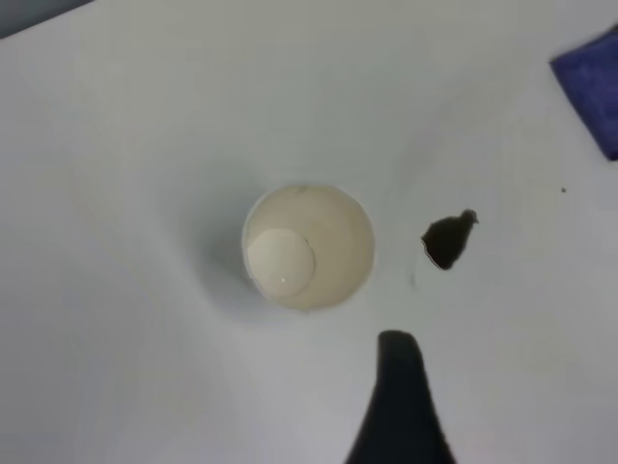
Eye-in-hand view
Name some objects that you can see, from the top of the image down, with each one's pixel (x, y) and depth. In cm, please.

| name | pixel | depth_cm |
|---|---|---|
| dark blue cloth | [587, 74] | 59.0 |
| dark brown object | [444, 242] | 53.7 |
| white cup | [306, 246] | 50.4 |

